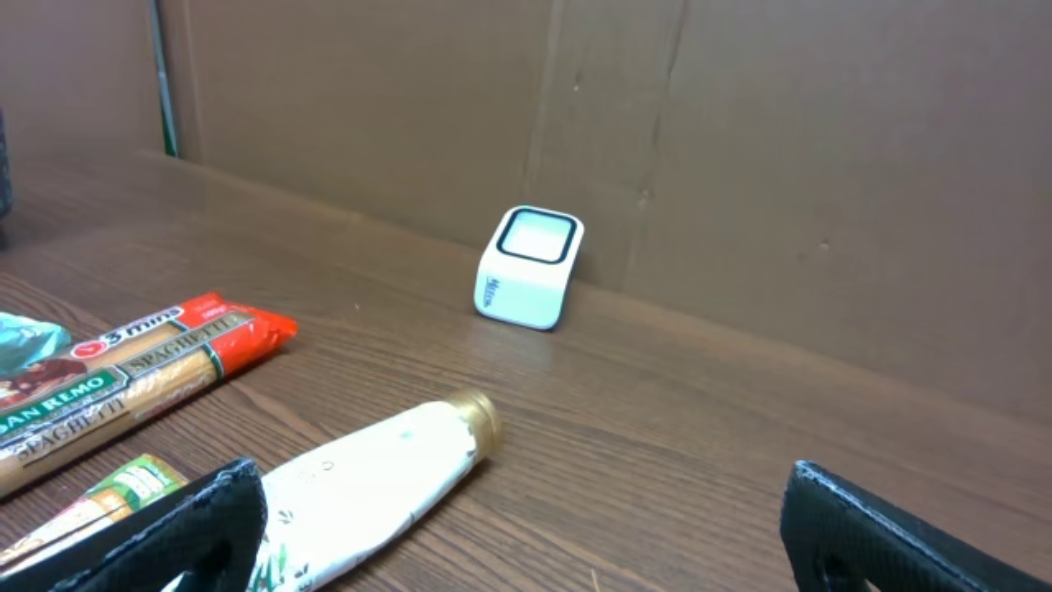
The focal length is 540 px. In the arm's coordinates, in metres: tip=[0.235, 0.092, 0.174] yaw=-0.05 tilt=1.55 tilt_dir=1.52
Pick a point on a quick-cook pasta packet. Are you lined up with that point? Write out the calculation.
Quick-cook pasta packet: pixel (96, 388)
Going straight down, the gripper lands: below the image
Error right in the image ≈ -0.244 m
Error up in the image ≈ 0.194 m
Image right, in the arm's axes = (cos(yaw), sin(yaw)) = (cos(-0.05), sin(-0.05)) = (0.999, -0.050)
Image up, in the arm's axes = (-sin(yaw), cos(yaw)) = (0.050, 0.999)
Move = error right · image right + error up · image up = -0.244 · (0.999, -0.050) + 0.194 · (0.050, 0.999) = (-0.234, 0.206) m
Goal = tip + move = (0.235, 0.092) + (-0.234, 0.206) = (0.001, 0.298) m
Distance to move = √((-0.234)² + 0.206²) = 0.312 m
Lined up (within 0.02 m)? 0.312 ≥ 0.02, so no
